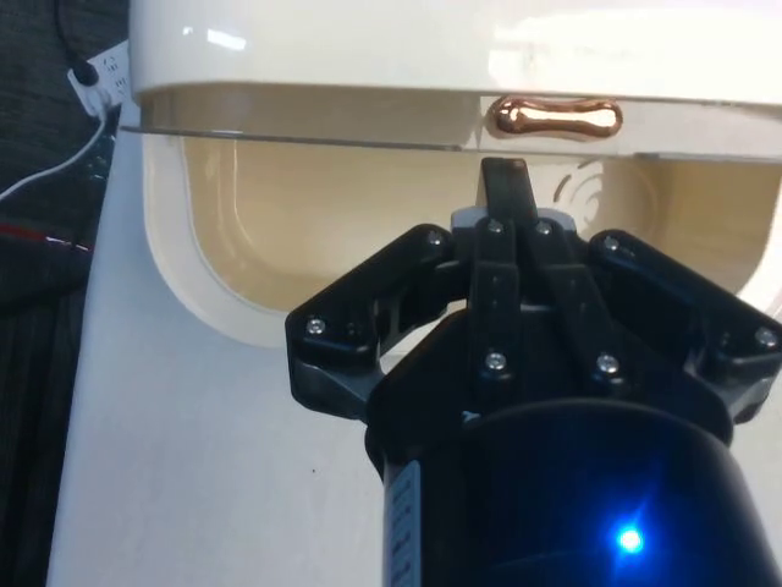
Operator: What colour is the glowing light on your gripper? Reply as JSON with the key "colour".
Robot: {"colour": "blue"}
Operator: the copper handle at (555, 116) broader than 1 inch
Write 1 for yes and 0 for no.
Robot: 0
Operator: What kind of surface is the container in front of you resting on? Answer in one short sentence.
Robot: It is resting on a plain white surface that looks like a tabletop.
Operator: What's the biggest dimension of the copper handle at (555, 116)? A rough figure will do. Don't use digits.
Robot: Two inches.
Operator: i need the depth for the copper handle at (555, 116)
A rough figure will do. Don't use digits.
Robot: Ten inches.
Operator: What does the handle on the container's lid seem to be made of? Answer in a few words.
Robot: Shiny, copper-coloured metal or metallic-coated plastic
